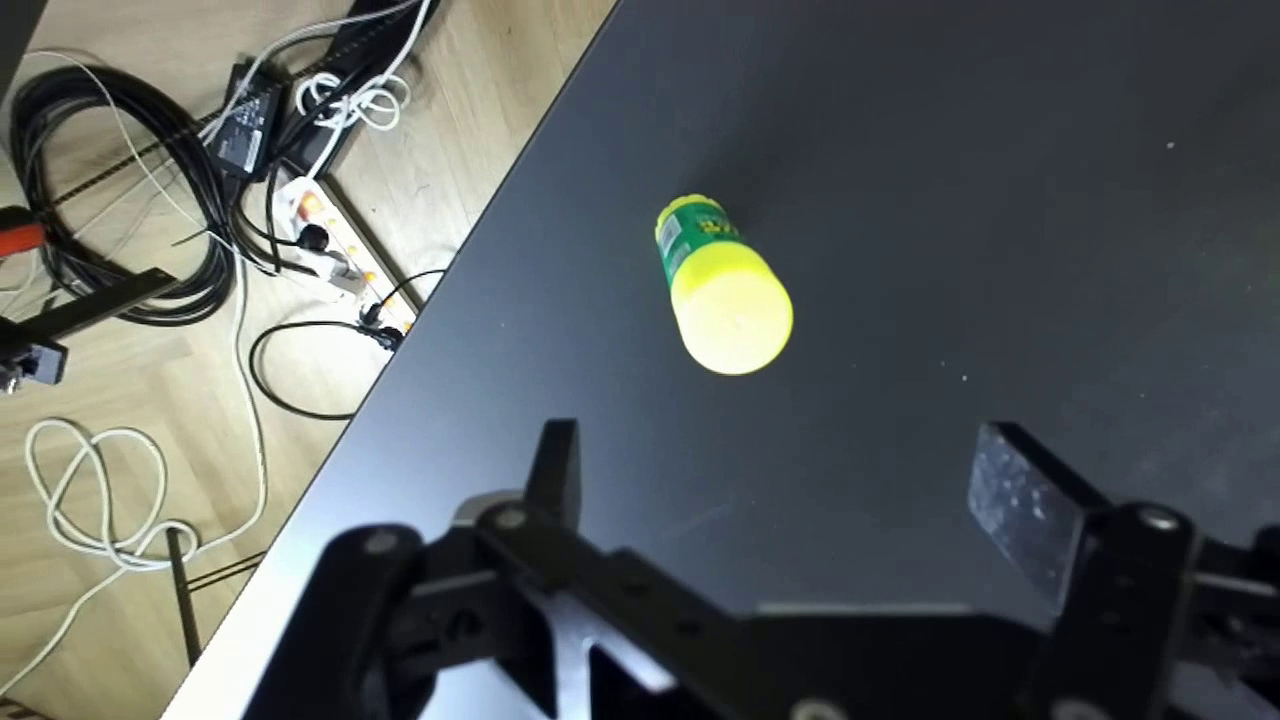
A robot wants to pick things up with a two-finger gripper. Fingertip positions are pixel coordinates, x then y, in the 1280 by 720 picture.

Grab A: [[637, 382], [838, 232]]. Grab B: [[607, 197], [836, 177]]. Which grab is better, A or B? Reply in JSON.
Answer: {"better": "A", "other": "misses"}

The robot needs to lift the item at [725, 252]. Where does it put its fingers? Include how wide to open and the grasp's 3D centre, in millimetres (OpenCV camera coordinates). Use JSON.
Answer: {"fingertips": [[643, 328], [799, 251]], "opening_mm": 53, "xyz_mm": [23, -22, 225]}

